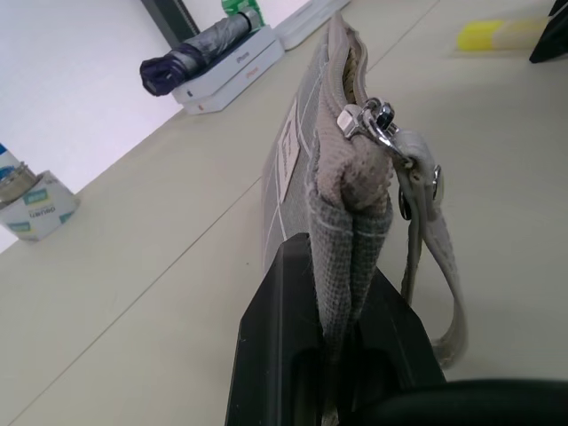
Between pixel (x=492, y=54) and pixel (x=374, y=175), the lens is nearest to pixel (x=374, y=175).
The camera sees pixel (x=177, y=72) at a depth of 20.9 in.
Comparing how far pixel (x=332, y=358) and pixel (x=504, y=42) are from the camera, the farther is pixel (x=504, y=42).
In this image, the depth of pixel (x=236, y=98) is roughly 22.6 in.
